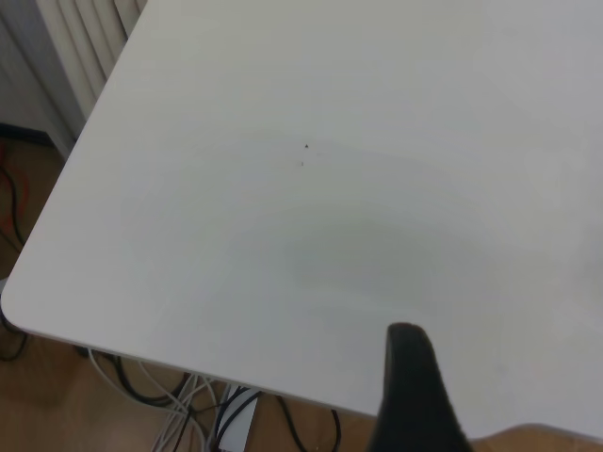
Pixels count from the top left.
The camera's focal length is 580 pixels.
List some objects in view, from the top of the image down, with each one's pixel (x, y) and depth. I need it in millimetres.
1. white radiator: [89, 37], 873 mm
2. black cable: [159, 400], 1481 mm
3. white power strip: [235, 438], 1421 mm

